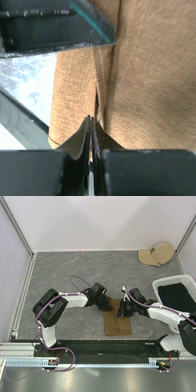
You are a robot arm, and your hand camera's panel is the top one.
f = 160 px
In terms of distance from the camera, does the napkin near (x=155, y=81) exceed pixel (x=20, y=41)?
yes
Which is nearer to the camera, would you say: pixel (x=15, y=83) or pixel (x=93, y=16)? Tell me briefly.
Pixel (x=93, y=16).
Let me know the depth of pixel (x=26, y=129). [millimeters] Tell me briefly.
Somewhere near 331 mm.
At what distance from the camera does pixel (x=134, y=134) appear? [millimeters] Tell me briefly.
Close to 170 mm.
